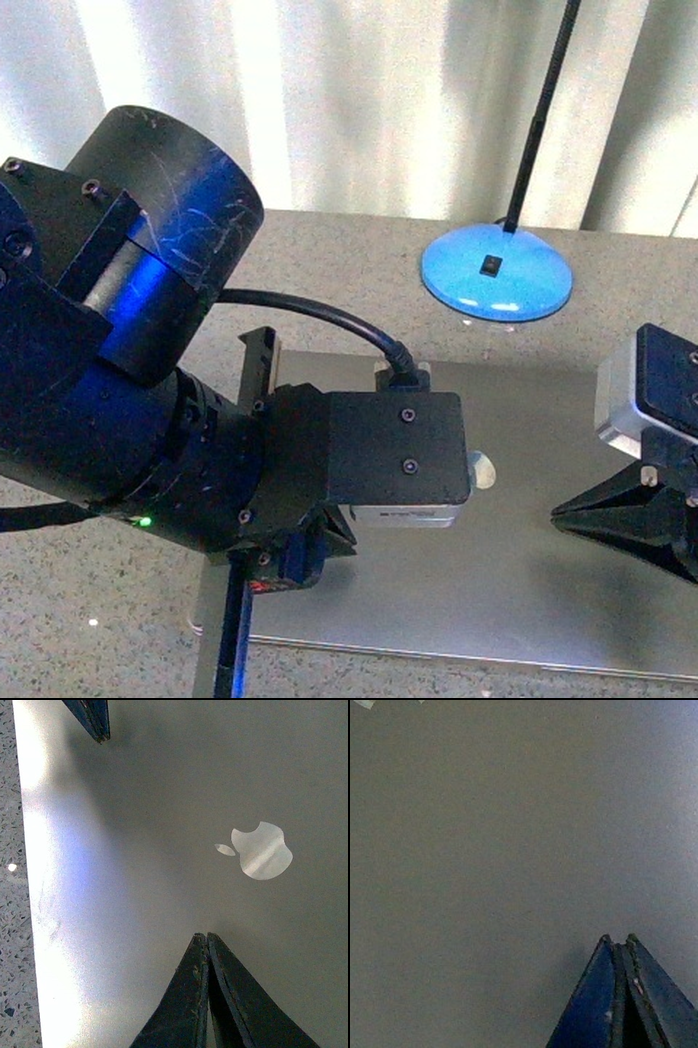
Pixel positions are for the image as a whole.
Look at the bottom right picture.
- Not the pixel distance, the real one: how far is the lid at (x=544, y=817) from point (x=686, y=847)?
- roughly 0.031 m
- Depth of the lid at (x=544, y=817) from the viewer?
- roughly 0.107 m
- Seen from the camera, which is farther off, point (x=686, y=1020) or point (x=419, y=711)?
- point (x=419, y=711)
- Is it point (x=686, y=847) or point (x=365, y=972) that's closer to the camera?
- point (x=686, y=847)
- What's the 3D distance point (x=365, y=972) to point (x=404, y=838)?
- roughly 0.036 m
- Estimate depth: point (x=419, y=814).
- roughly 0.116 m
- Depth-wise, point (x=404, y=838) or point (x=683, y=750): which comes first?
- point (x=683, y=750)
